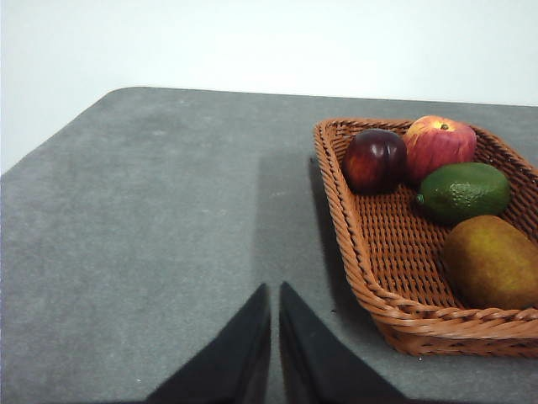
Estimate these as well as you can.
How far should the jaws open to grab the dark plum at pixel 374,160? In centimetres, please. 6.3 centimetres
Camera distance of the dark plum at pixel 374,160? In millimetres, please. 365 millimetres
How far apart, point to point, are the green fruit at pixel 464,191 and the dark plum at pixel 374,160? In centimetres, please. 8.3 centimetres
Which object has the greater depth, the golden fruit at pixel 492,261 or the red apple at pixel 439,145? the red apple
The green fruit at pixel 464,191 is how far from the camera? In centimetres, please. 32.6 centimetres
